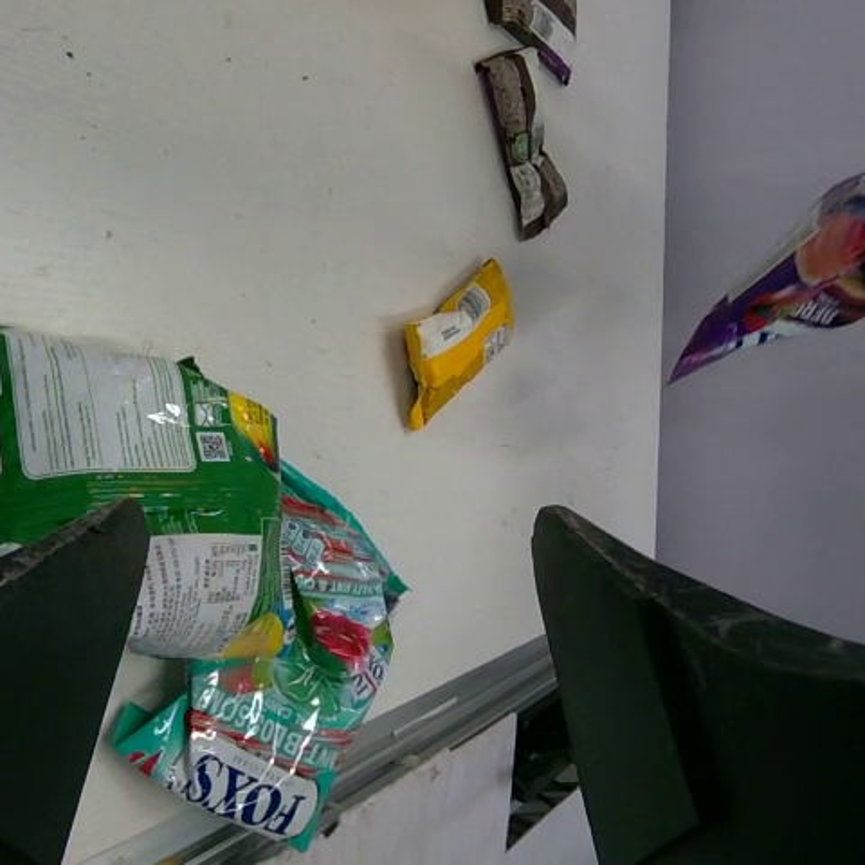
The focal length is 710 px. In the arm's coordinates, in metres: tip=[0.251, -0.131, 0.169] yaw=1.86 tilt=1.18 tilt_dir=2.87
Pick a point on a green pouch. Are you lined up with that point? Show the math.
Green pouch: pixel (69, 469)
Where the gripper would land if lowered vertically: (64, 495)
Gap right in the picture ≈ 0.003 m
Gap up in the picture ≈ 0.009 m
Picture right, in the arm's axes = (cos(yaw), sin(yaw)) = (cos(1.86), sin(1.86)) = (-0.285, 0.958)
Picture up, in the arm's axes = (-sin(yaw), cos(yaw)) = (-0.958, -0.285)
Move = gap right × picture right + gap up × picture up = 0.003 × (-0.285, 0.958) + 0.009 × (-0.958, -0.285) = (-0.009, 0.000) m
Goal = tip + move = (0.251, -0.131) + (-0.009, 0.000) = (0.242, -0.131) m
Length of the move = √((-0.009)² + 0.000²) = 0.009 m
Lined up (within 0.02 m)? 0.009 < 0.02, so yes
